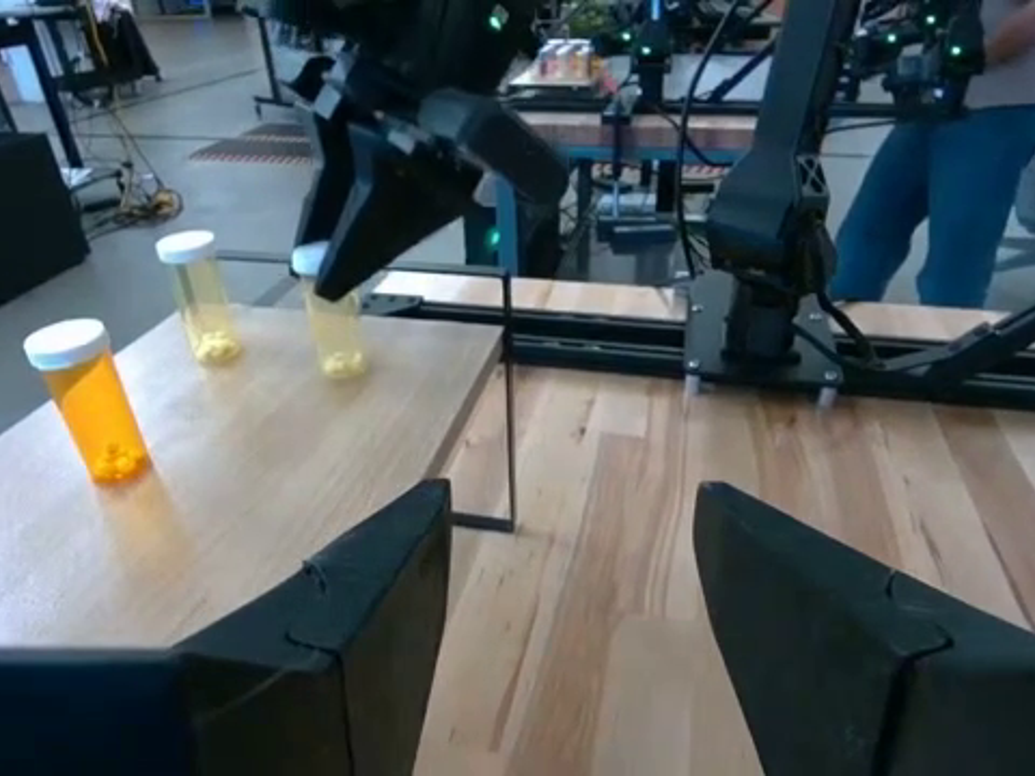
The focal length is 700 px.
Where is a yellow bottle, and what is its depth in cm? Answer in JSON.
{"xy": [70, 345], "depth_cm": 24.8}
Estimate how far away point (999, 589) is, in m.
0.40
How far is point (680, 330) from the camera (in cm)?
62.9
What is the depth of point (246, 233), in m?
3.23
